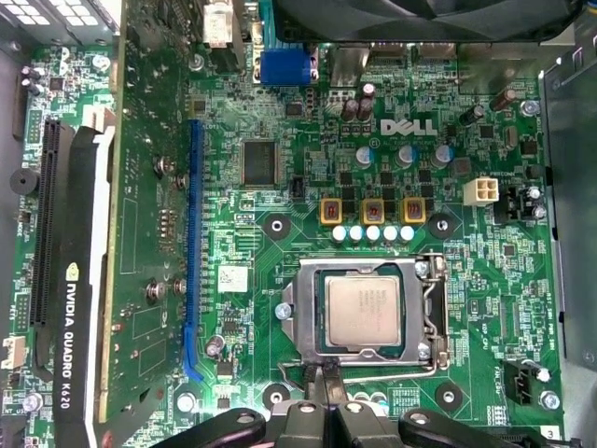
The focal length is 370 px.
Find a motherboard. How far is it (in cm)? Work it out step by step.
Location: (361, 226)
Endpoints: (19, 228), (548, 218)
Size in pixels = √((548 - 19)² + (228 - 218)²) = 529 px
Actual size ≈ 24.4 cm
Distance from the camera = focal length · actual size / size in pixels = 370 · 24.4 / 529 = 17.1 cm
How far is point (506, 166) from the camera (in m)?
0.172
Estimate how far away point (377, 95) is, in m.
0.175
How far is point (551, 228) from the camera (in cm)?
17.6
